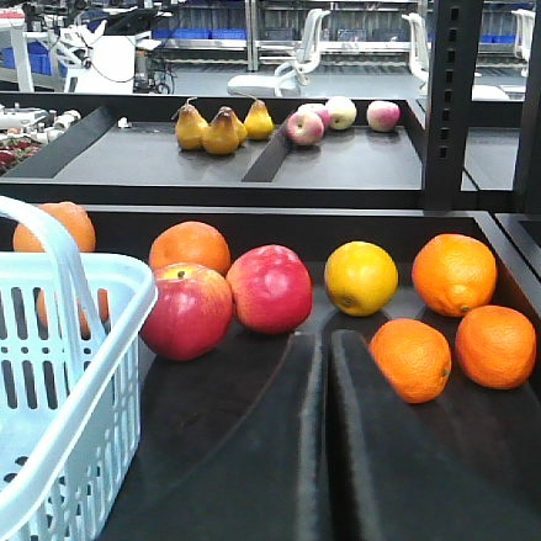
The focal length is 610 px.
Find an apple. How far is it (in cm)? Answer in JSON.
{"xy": [269, 279], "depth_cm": 62.3}
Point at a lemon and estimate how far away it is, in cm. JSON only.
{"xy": [362, 276], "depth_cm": 67.6}
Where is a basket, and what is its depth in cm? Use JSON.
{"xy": [36, 399], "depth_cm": 50.9}
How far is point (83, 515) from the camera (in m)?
0.371
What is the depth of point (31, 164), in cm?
110.8
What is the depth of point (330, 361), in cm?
10.4
